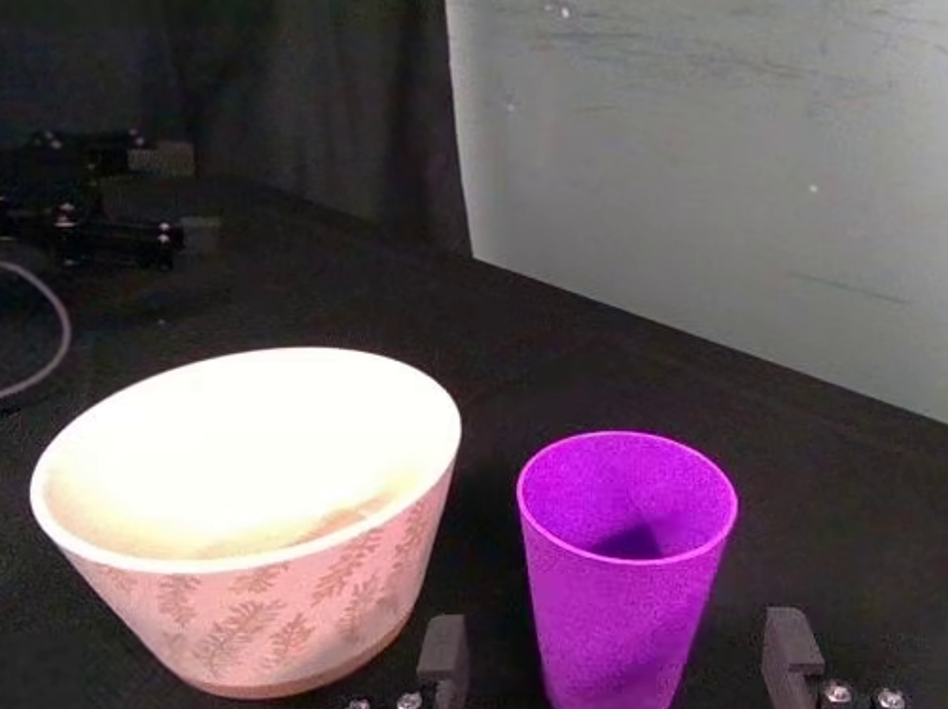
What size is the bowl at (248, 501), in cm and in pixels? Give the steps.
True size ≈ 12.9 cm
Edges: (129, 625), (411, 367)
Apparent size = sqrt((411 - 129)^2 + (625 - 367)^2) = 382 px
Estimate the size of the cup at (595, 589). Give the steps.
True size ≈ 9.4 cm
Edges: (555, 708), (648, 436)
Apparent size = sqrt((648 - 555)^2 + (708 - 436)^2) = 287 px
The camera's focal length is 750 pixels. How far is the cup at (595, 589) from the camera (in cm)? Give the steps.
Distance from the camera = focal length * true size / apparent size = 750 * 9.4 / 287 = 24.6 cm
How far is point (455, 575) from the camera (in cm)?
30.1
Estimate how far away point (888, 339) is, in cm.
71.8
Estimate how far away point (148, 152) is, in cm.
42.1
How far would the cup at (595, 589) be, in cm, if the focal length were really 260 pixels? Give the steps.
Distance from the camera = focal length * true size / apparent size = 260 * 9.4 / 287 = 8.5 cm
